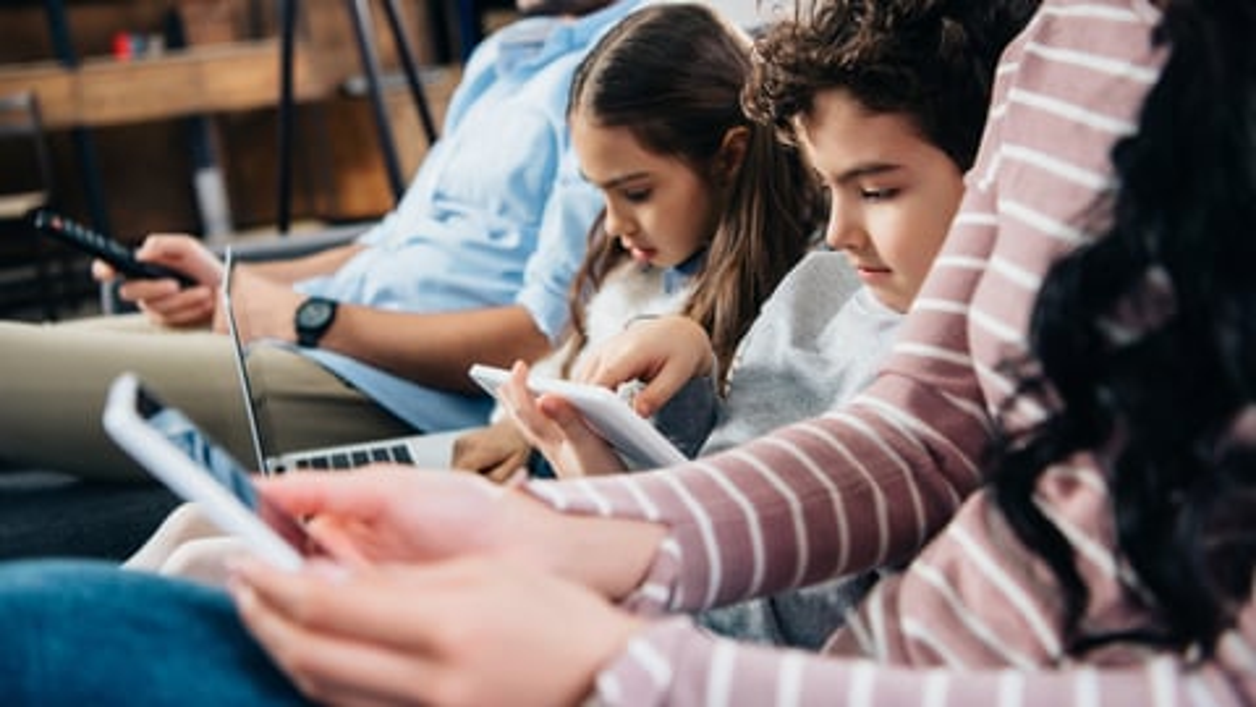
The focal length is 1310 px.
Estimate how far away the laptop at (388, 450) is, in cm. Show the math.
Edge pixels: (220, 283), (449, 466)
Actual span ≈ 29.3 cm
Span in the image = √((449 − 220)² + (466 − 283)²) = 293 px
Distance from the camera = focal length × actual span / span in the image = 1310 × 29.3 / 293 = 131.0 cm
